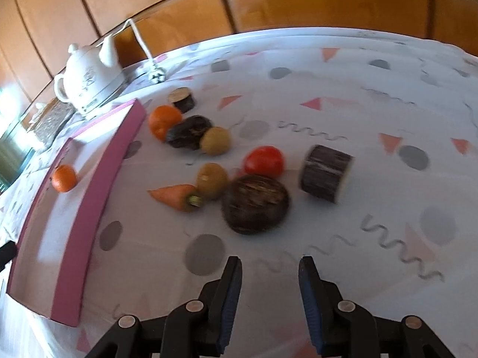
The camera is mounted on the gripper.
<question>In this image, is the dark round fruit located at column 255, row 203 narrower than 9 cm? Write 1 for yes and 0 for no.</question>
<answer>1</answer>
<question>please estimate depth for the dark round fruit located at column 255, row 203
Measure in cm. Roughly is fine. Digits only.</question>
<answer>14</answer>
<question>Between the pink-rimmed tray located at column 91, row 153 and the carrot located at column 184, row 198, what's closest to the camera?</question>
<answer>carrot</answer>
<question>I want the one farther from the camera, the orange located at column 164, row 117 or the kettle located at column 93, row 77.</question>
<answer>kettle</answer>
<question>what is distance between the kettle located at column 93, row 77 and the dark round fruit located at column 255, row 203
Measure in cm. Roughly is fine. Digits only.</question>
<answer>50</answer>
